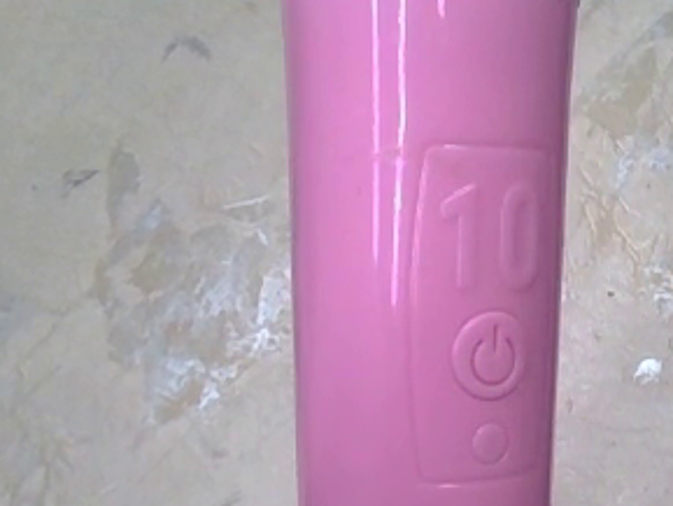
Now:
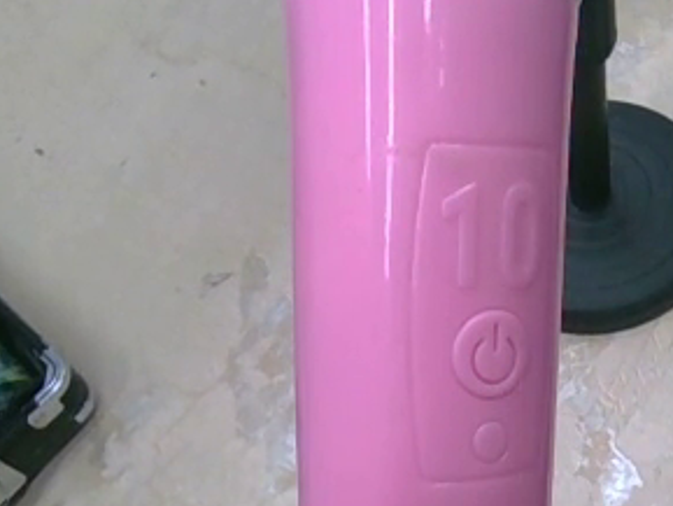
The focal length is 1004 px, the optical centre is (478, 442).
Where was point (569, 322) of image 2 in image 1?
hidden
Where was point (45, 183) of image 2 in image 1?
out of view
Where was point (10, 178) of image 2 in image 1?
out of view
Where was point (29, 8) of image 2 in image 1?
out of view
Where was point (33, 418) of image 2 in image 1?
out of view
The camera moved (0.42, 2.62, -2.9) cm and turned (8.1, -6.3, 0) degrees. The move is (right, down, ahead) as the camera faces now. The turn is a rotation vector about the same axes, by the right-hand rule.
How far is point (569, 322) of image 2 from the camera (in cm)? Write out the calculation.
Match in image 1: hidden, so can't triangulate
Estimated depth ≈ 41.5 cm
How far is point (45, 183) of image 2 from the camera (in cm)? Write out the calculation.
Match in image 1: out of view, so can't triangulate
Estimated depth ≈ 49.0 cm
